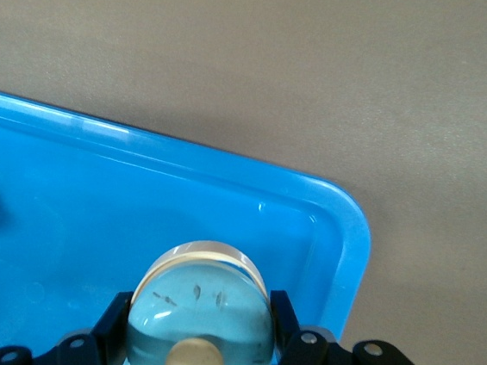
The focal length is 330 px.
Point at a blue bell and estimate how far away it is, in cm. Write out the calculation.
Position in the image: (201, 315)
Edges: (128, 314), (271, 314)
Size in the image = 271 - 128 = 143 px
True size: about 5.5 cm
Depth = focal length * true size / size in the image = 330 * 5.5 / 143 = 12.7 cm
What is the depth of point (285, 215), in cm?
20.1
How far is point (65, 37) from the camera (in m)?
0.206
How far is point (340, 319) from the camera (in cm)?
17.7
